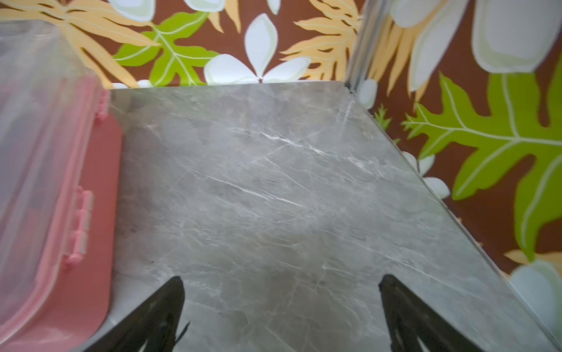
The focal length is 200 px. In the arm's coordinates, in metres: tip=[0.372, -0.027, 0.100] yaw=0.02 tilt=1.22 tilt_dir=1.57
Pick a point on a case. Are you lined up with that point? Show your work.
Case: pixel (55, 198)
Going straight down, the gripper lands at: (272, 324)
Offset right in the picture ≈ -0.150 m
Offset up in the picture ≈ 0.055 m
Picture right, in the arm's axes = (cos(yaw), sin(yaw)) = (cos(0.02), sin(0.02)) = (1.000, 0.020)
Picture up, in the arm's axes = (-sin(yaw), cos(yaw)) = (-0.020, 1.000)
Move = offset right × picture right + offset up × picture up = -0.150 × (1.000, 0.020) + 0.055 × (-0.020, 1.000) = (-0.151, 0.052) m
Goal = tip + move = (0.372, -0.027) + (-0.151, 0.052) = (0.221, 0.025) m
Length of the move = √((-0.151)² + 0.052²) = 0.160 m
Lined up (within 0.02 m)? 0.160 ≥ 0.02, so no
